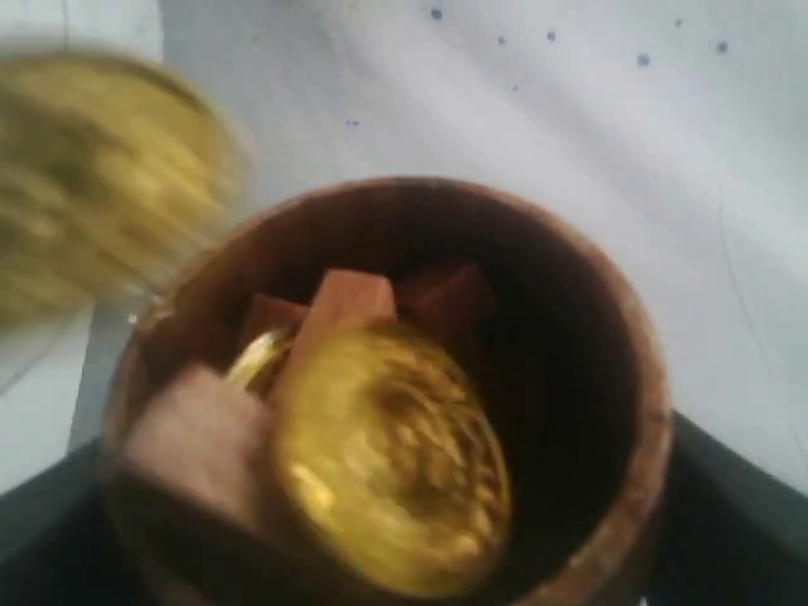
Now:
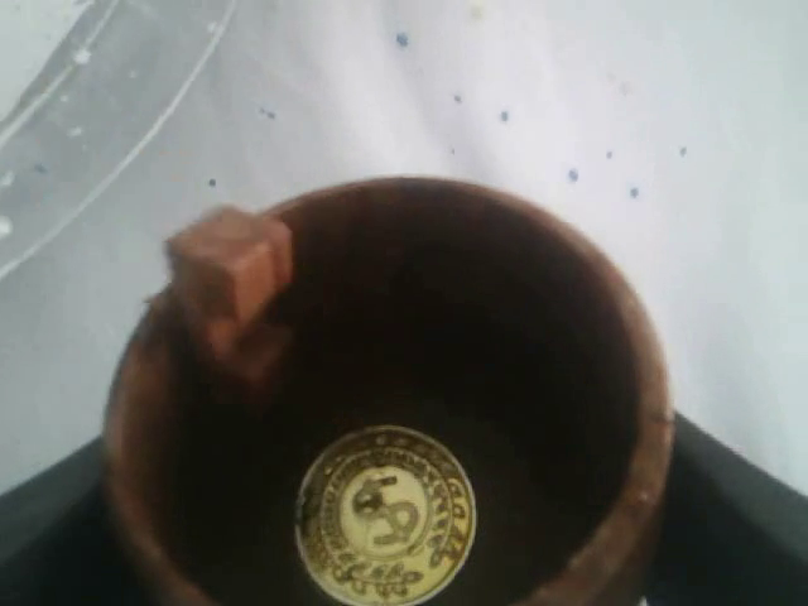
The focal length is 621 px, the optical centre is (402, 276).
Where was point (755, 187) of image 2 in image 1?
out of view
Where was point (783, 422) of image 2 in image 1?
out of view
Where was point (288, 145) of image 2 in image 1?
[359, 129]
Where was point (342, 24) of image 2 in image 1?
out of view
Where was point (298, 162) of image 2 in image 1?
[374, 140]
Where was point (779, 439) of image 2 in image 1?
out of view
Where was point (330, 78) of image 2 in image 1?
[375, 48]
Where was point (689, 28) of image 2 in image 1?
out of view
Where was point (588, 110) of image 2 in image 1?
out of view
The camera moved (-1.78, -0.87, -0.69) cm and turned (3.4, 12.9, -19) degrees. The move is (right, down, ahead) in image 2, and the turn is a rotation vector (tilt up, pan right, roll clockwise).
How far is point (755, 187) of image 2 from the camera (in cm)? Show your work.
Match in image 1: out of view, so can't triangulate
Depth ~ 52.1 cm
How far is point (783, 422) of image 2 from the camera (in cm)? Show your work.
Match in image 1: out of view, so can't triangulate
Depth ~ 55.4 cm
